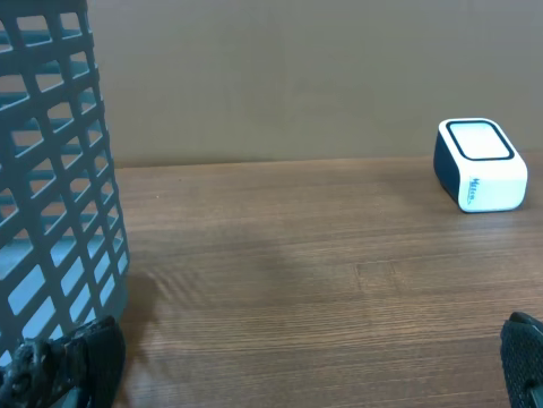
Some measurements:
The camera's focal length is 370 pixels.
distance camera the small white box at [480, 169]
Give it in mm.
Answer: The small white box at [480, 169] sits about 449 millimetres away.
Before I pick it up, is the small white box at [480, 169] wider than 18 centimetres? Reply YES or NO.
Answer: NO
